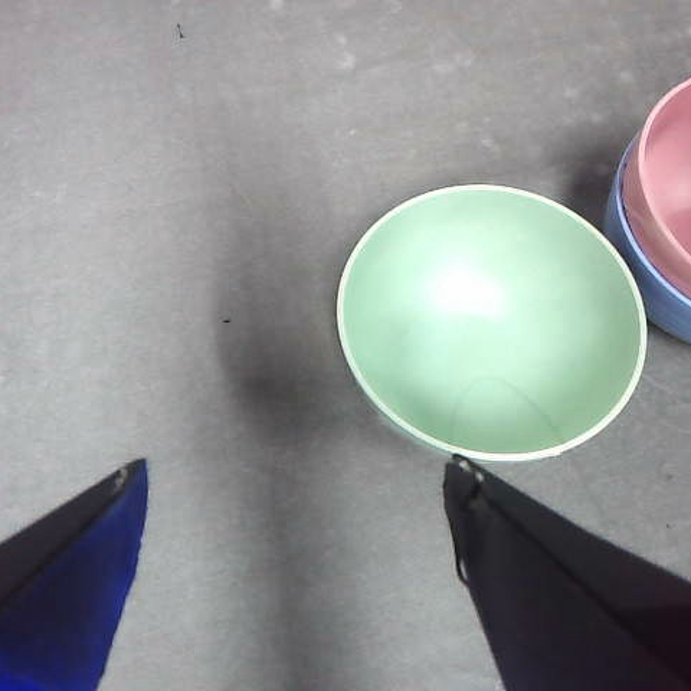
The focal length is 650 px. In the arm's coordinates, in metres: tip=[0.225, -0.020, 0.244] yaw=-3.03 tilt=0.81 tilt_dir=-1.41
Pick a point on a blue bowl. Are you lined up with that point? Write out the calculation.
Blue bowl: at (671, 310)
Going straight down, the gripper lands at: (324, 594)
Offset right in the image ≈ 0.186 m
Offset up in the image ≈ 0.132 m
Image right, in the arm's axes = (cos(yaw), sin(yaw)) = (cos(-3.03), sin(-3.03)) = (-0.994, -0.111)
Image up, in the arm's axes = (-sin(yaw), cos(yaw)) = (0.111, -0.994)
Move = offset right · image right + offset up · image up = 0.186 · (-0.994, -0.111) + 0.132 · (0.111, -0.994) = (-0.170, -0.152) m
New position = tip + move = (0.225, -0.020) + (-0.170, -0.152) = (0.055, -0.172) m
Length of the move = √((-0.170)² + (-0.152)²) = 0.228 m
Lined up (within 0.02 m)? 0.228 ≥ 0.02, so no
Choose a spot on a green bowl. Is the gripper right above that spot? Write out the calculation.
Green bowl: at (493, 315)
Going straight down, the gripper lands at: (324, 594)
Offset right in the image ≈ 0.105 m
Offset up in the image ≈ 0.155 m
Image right, in the arm's axes = (cos(yaw), sin(yaw)) = (cos(-3.03), sin(-3.03)) = (-0.994, -0.111)
Image up, in the arm's axes = (-sin(yaw), cos(yaw)) = (0.111, -0.994)
Move = offset right · image right + offset up · image up = 0.105 · (-0.994, -0.111) + 0.155 · (0.111, -0.994) = (-0.087, -0.166) m
New position = tip + move = (0.225, -0.020) + (-0.087, -0.166) = (0.138, -0.186) m
Length of the move = √((-0.087)² + (-0.166)²) = 0.187 m
Lined up (within 0.02 m)? 0.187 ≥ 0.02, so no
